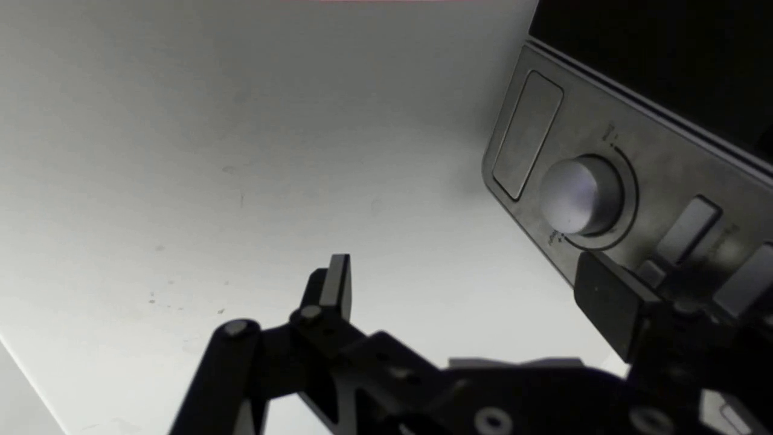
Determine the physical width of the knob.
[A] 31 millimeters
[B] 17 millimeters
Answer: A
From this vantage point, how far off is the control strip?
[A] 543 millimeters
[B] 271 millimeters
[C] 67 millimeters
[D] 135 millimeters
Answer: D
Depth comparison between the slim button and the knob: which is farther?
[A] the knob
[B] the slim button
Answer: A
